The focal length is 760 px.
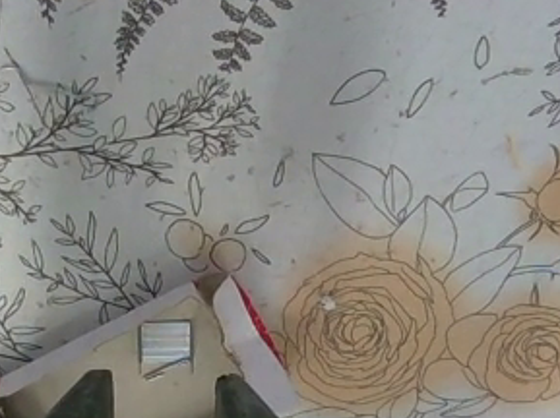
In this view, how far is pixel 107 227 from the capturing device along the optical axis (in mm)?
171

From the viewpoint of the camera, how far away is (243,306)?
17.4cm

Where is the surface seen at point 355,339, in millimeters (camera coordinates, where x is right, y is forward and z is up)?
(18, 184, -32)

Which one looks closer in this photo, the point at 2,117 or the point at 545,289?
the point at 2,117

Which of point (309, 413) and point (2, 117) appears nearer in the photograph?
point (2, 117)

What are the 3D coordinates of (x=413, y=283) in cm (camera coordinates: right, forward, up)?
(3.1, 18.3, -1.8)

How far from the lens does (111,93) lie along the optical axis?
0.537 ft

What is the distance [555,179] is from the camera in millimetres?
180

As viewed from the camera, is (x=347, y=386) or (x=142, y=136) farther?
(x=347, y=386)

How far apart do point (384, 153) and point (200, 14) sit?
50mm

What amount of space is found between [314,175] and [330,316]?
0.113 ft

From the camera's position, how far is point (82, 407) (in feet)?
0.373

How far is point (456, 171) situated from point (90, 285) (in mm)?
87

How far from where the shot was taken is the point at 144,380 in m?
0.178

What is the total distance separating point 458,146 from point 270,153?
4.1cm

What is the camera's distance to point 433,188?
177 mm

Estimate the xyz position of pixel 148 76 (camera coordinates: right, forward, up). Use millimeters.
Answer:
(-28, 164, 28)

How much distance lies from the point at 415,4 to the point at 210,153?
52mm

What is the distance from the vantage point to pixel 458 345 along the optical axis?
7.40 inches

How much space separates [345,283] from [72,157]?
0.069 m

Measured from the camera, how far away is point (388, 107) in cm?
17.1
